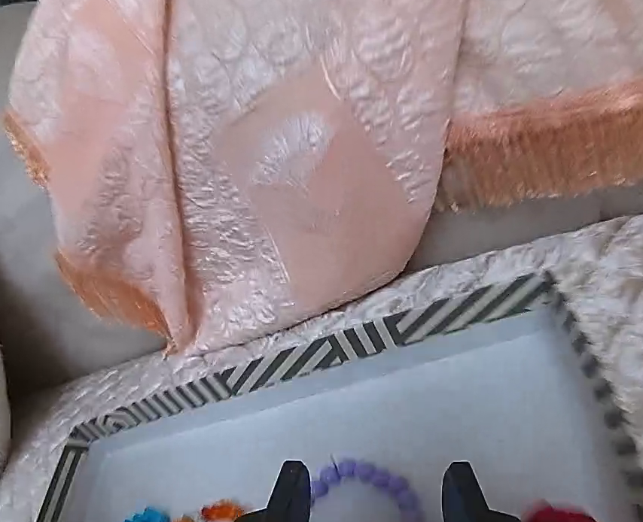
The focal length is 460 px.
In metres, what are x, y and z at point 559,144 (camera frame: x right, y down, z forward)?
(0.124, -0.069, 0.222)

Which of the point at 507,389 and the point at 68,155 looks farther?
the point at 68,155

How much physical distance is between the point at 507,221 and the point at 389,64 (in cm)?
11.7

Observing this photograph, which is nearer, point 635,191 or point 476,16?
point 476,16

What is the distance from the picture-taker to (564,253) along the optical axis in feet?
0.824

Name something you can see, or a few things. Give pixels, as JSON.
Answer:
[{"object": "purple bead bracelet", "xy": [373, 506]}]

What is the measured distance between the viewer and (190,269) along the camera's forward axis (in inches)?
13.60

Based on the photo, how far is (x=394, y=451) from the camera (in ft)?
0.636

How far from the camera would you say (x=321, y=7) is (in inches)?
9.14

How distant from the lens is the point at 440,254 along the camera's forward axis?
285mm

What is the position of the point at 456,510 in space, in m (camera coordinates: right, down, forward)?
(0.030, 0.055, 0.090)

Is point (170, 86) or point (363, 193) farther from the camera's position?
point (170, 86)

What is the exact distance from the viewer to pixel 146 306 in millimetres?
378

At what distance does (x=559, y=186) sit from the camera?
0.236m

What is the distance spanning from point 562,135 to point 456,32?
0.255 ft

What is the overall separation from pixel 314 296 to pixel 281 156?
0.094 meters

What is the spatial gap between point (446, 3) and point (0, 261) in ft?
1.584

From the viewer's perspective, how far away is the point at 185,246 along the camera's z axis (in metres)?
0.338
